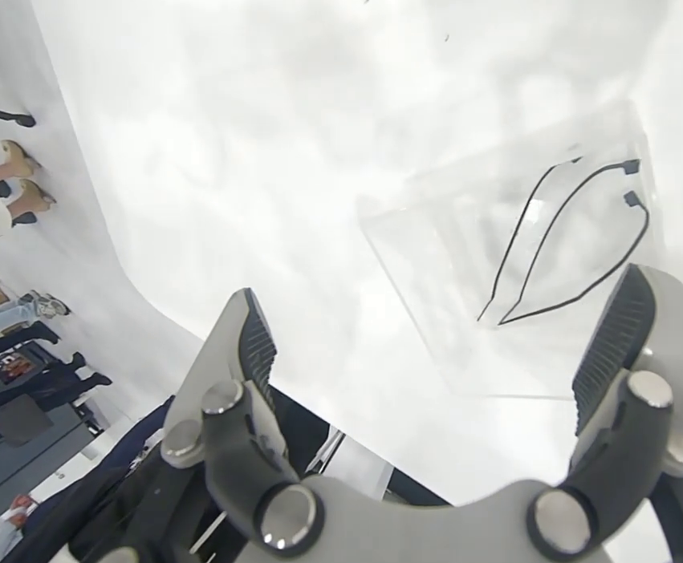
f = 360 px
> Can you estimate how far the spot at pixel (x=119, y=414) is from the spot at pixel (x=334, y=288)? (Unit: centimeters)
about 441.5 cm
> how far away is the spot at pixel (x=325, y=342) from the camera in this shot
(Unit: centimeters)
about 26.9 cm
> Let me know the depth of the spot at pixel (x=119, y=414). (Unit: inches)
about 157.5 in
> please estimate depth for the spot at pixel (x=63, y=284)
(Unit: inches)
about 105.7 in
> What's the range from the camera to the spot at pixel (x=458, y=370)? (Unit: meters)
about 0.204 m
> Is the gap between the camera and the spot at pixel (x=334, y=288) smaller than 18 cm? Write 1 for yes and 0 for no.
0
